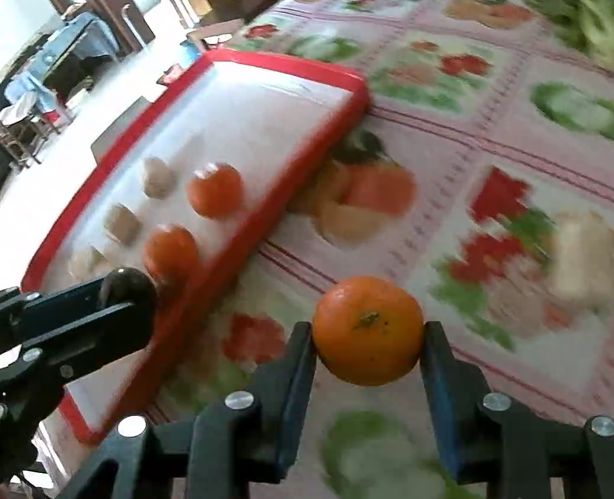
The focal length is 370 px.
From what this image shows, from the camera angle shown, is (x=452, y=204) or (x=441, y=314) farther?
(x=452, y=204)

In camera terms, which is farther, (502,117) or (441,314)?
(502,117)

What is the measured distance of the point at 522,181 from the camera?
0.562 feet

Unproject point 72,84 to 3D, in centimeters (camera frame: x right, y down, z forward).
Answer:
(-260.1, -170.0, 304.0)

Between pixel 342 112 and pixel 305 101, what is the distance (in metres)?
0.069

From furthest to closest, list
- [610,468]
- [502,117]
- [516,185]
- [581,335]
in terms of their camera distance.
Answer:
[502,117], [516,185], [581,335], [610,468]

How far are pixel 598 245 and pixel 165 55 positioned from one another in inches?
121.54

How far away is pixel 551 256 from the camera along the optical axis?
148 millimetres

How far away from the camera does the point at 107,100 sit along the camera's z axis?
2530mm

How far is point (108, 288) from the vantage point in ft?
0.433

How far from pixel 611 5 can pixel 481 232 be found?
0.242 m

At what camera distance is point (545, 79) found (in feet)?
0.647

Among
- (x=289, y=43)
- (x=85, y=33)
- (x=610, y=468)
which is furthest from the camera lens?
(x=85, y=33)

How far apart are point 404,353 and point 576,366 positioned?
3.60 inches

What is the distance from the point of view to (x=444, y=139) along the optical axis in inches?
8.06

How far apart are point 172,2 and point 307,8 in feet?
6.236

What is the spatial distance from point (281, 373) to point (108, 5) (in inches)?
148.32

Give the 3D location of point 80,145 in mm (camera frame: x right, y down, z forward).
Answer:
(-1731, -746, 2289)

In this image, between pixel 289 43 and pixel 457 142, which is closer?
pixel 457 142

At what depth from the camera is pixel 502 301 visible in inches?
5.86

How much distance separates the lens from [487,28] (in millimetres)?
245

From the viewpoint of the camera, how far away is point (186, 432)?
0.240ft

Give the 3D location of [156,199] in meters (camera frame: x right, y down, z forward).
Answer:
(-0.119, -0.038, 0.270)
